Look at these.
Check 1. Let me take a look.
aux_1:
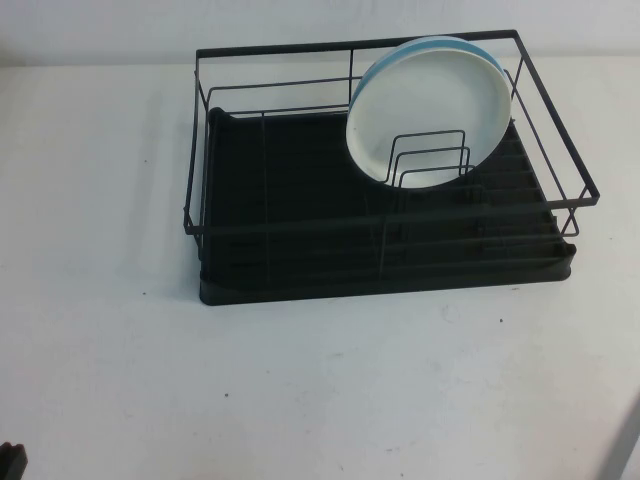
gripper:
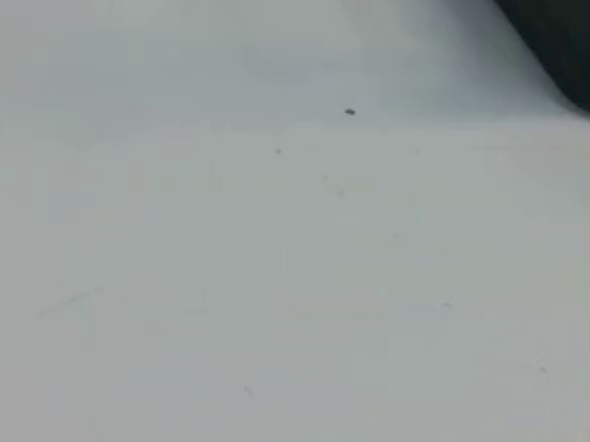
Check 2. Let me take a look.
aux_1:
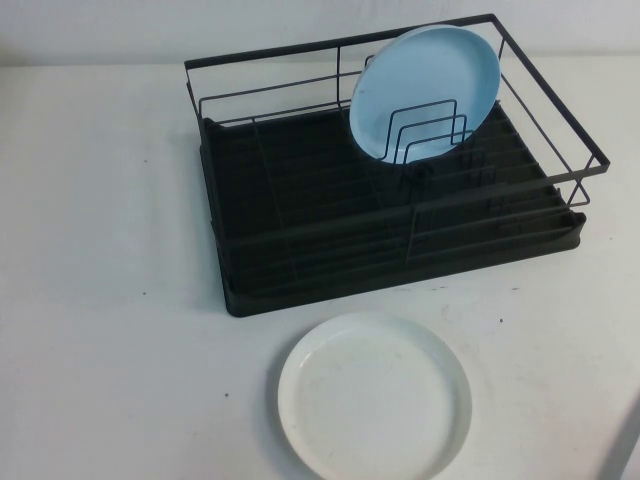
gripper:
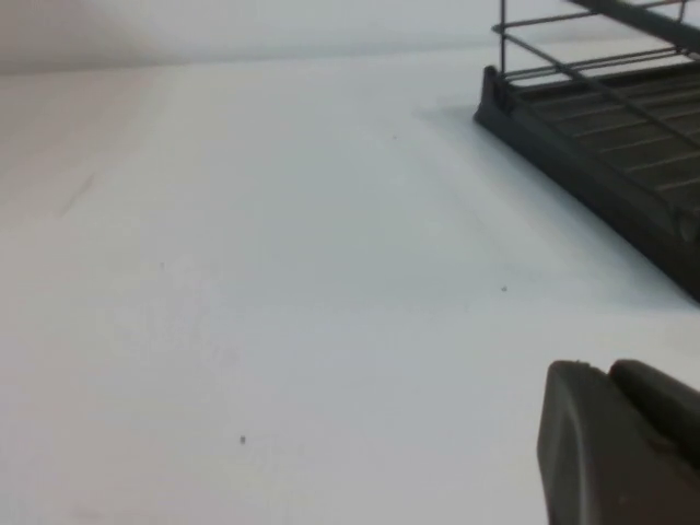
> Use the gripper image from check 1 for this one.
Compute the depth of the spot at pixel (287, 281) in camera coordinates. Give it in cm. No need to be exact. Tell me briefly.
The depth at the spot at pixel (287, 281) is 33 cm.
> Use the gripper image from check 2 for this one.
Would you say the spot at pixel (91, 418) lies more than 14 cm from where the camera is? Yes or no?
Yes
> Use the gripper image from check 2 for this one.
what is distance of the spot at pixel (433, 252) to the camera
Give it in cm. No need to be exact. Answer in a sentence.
The image puts the spot at pixel (433, 252) at a depth of 43 cm.
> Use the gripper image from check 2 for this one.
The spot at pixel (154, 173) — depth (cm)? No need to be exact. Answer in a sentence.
The z-distance from the camera to the spot at pixel (154, 173) is 54 cm.
